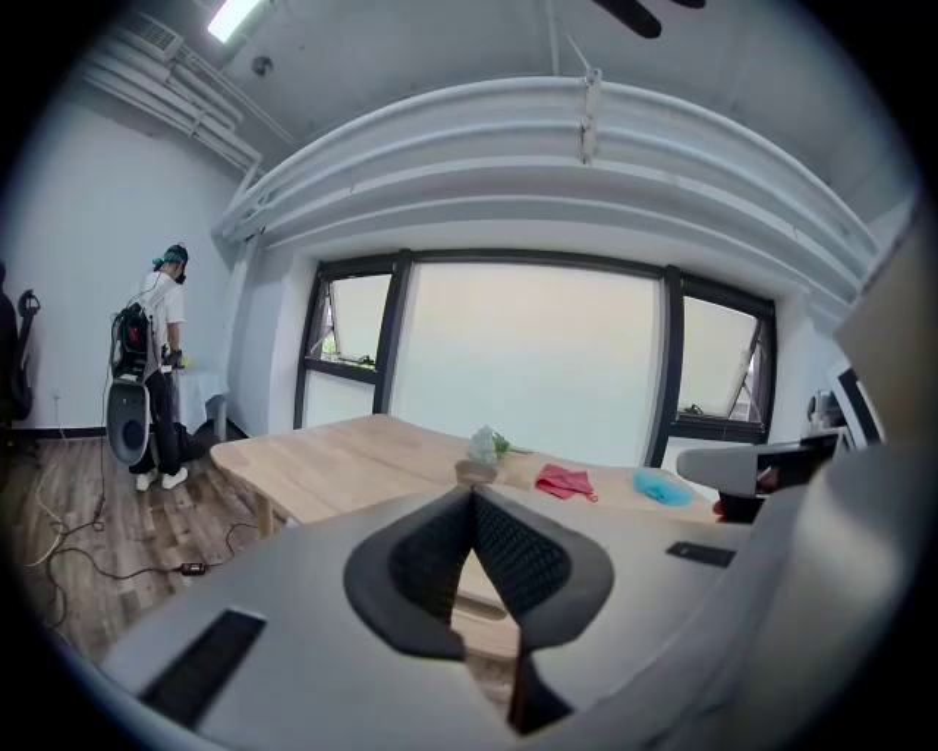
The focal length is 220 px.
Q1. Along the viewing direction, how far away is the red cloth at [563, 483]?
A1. Roughly 56.3cm.

